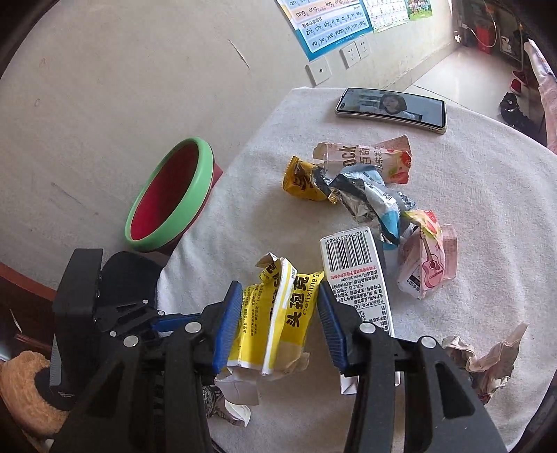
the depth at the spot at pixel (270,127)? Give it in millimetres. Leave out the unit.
327
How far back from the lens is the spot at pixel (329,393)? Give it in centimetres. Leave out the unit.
14.4
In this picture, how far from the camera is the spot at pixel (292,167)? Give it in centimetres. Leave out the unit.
24.1
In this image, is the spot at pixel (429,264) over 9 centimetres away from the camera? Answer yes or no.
yes
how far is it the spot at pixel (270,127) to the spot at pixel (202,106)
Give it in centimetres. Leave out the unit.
28.8
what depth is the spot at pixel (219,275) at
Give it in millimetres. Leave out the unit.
249
